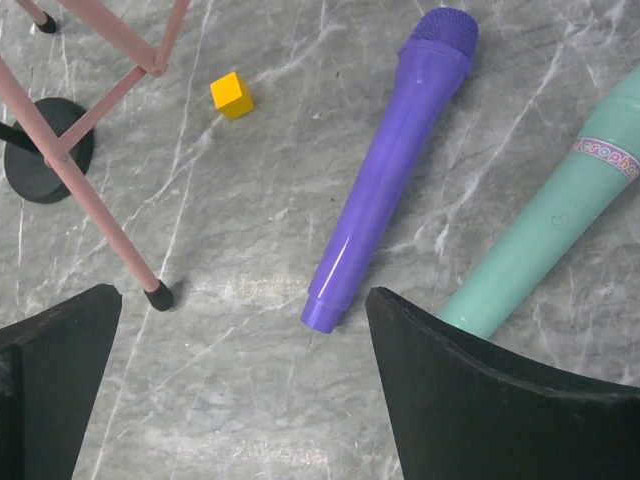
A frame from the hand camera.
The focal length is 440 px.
Quick check: the small yellow cube at pixel (232, 97) wider than 2 cm? (Y/N)
Y
The mint-green microphone at pixel (624, 140) or the purple microphone at pixel (435, 54): which one is nearer the camera? Answer in a sentence.
The mint-green microphone is closer.
What distance is the small yellow cube at pixel (232, 97) from the camera at? Answer in a sentence.
I'd say 35.7 cm.
how far away is the pink tripod leg at pixel (41, 130) from the camera in this shot
Tell me briefly.
Approximately 26.0 cm.
